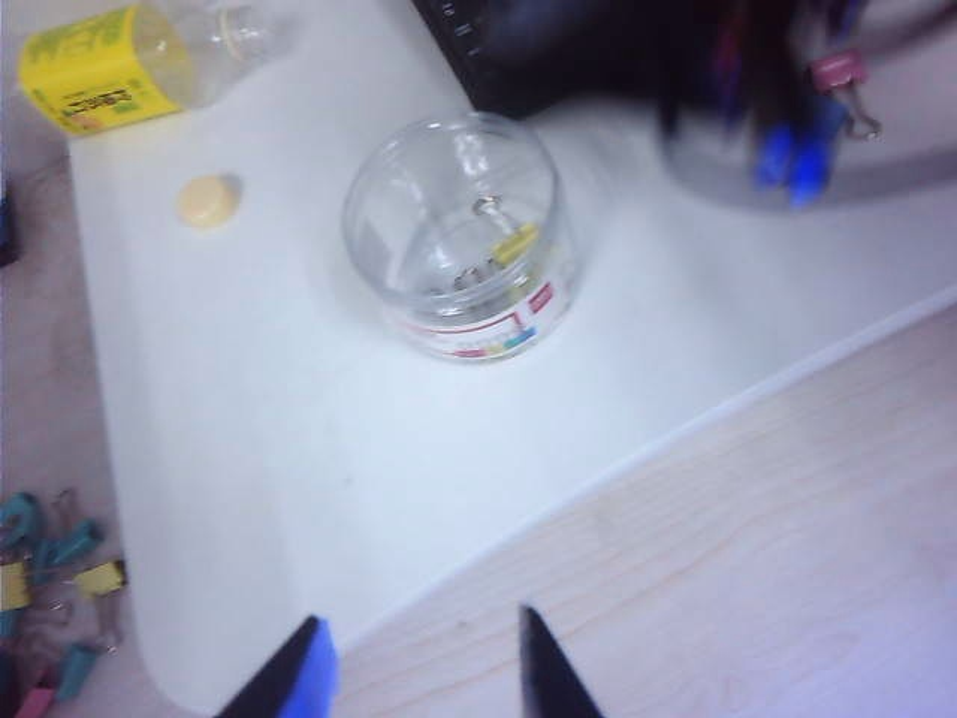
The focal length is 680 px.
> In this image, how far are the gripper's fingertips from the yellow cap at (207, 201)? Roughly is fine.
approx. 0.38 meters
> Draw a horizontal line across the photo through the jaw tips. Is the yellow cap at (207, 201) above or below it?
above
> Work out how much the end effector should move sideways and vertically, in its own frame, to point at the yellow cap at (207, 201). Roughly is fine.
left: 0.17 meters, down: 0.04 meters
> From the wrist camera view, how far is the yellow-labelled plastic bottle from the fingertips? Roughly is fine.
approx. 0.45 meters
